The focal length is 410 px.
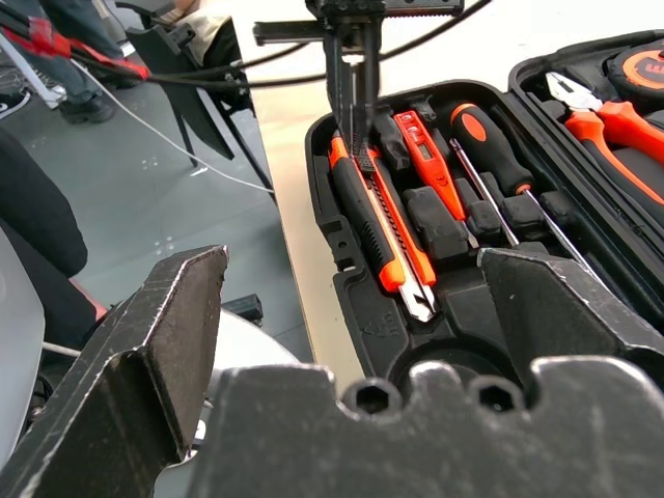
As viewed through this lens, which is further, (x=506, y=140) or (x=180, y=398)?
(x=506, y=140)

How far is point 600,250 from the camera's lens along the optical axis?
0.205 meters

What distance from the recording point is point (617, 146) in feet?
0.817

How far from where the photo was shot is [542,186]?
0.779 ft

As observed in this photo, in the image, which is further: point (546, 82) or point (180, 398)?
point (546, 82)

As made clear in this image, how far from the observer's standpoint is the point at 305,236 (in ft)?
0.883

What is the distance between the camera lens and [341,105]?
244 millimetres

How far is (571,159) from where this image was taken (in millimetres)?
236

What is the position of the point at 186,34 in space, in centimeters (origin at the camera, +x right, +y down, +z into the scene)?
(-30.8, -45.6, 89.1)

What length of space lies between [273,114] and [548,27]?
10.35 inches

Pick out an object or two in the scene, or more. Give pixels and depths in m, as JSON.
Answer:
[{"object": "orange-black utility knife", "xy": [381, 223], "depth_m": 0.226}]

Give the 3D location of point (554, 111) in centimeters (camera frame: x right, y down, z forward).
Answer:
(14.8, -8.6, 26.7)

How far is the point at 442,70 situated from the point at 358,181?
0.582 ft

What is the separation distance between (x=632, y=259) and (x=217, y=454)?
21.6 centimetres

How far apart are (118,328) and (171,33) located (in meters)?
0.984

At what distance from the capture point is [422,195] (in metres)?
0.241

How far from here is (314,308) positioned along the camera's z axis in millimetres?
235

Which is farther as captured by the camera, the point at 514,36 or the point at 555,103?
the point at 514,36
